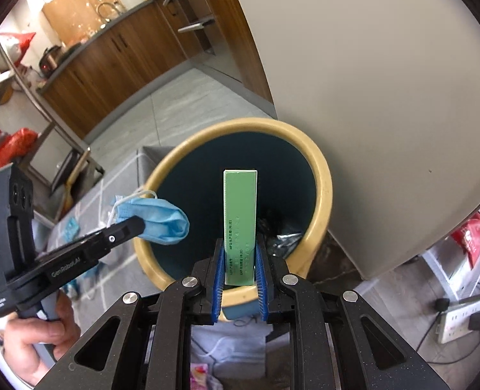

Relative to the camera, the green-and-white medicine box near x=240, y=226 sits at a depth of 4 inches.
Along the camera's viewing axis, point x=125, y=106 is 54 inches out.
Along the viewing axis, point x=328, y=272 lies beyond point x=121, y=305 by 12 inches.
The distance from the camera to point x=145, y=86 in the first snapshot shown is 53 inches.
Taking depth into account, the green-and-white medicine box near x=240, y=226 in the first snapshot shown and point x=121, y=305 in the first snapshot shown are 3 inches apart.
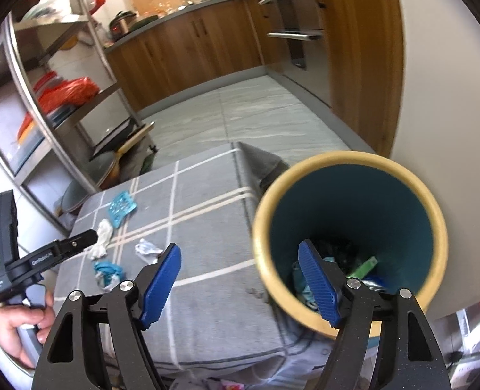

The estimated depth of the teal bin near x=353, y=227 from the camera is 13 inches.
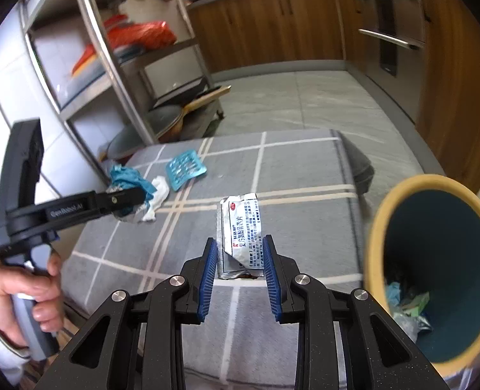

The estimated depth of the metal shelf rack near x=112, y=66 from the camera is 12 inches.
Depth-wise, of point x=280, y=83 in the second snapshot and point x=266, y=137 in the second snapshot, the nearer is point x=266, y=137 in the second snapshot.
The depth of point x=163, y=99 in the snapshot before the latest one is 58 inches.
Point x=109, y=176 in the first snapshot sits 17 inches from the camera.
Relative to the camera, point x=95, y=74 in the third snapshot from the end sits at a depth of 41 inches.
